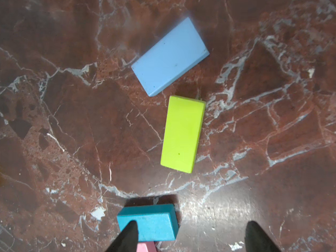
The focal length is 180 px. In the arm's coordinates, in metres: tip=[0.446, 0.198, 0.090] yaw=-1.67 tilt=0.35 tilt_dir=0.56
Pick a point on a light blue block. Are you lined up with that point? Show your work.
Light blue block: pixel (170, 56)
Where the gripper would land: (210, 165)
Error right in the picture ≈ -0.033 m
Error up in the picture ≈ 0.091 m
Picture right, in the arm's axes = (cos(yaw), sin(yaw)) = (cos(-1.67), sin(-1.67)) = (-0.099, -0.995)
Picture up, in the arm's axes = (-sin(yaw), cos(yaw)) = (0.995, -0.099)
Move = error right · picture right + error up · picture up = -0.033 · (-0.099, -0.995) + 0.091 · (0.995, -0.099) = (0.094, 0.024) m
New position = tip + move = (0.446, 0.198) + (0.094, 0.024) = (0.540, 0.222) m
Length of the move = √(0.094² + 0.024²) = 0.097 m
Lined up (within 0.02 m)? 0.097 ≥ 0.02, so no
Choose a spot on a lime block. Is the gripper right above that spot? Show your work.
Lime block: pixel (183, 133)
Where the gripper would land: (210, 165)
Error right in the picture ≈ -0.023 m
Error up in the picture ≈ 0.032 m
Picture right, in the arm's axes = (cos(yaw), sin(yaw)) = (cos(-1.67), sin(-1.67)) = (-0.099, -0.995)
Picture up, in the arm's axes = (-sin(yaw), cos(yaw)) = (0.995, -0.099)
Move = error right · picture right + error up · picture up = -0.023 · (-0.099, -0.995) + 0.032 · (0.995, -0.099) = (0.034, 0.020) m
New position = tip + move = (0.446, 0.198) + (0.034, 0.020) = (0.480, 0.218) m
Length of the move = √(0.034² + 0.020²) = 0.039 m
Lined up (within 0.02 m)? 0.039 ≥ 0.02, so no
